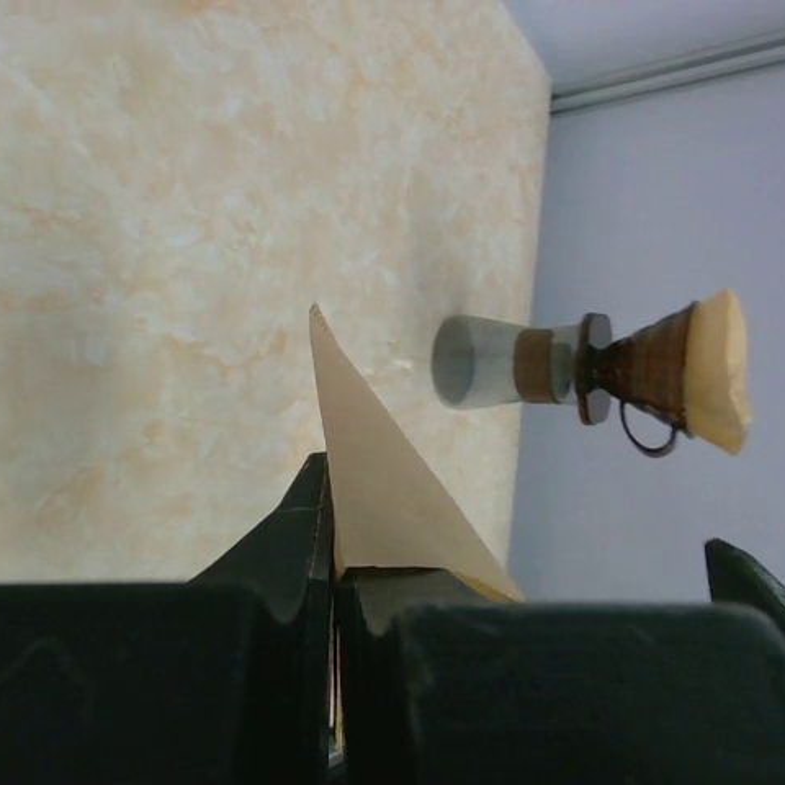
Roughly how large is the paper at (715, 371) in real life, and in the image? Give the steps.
Actual span ≈ 11.0 cm
Opposite edges: (711, 297), (720, 447)
Apparent span = √((720 − 711)² + (447 − 297)²) = 150 px
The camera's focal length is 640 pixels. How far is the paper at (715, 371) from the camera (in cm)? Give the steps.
Distance = focal length × actual span ÷ apparent span = 640 × 11.0 ÷ 150 = 46.9 cm
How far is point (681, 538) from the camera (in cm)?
69.2
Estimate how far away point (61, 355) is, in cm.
30.6
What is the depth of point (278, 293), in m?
0.423
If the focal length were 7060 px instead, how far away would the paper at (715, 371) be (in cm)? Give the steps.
Distance = focal length × actual span ÷ apparent span = 7060 × 11.0 ÷ 150 = 517.7 cm
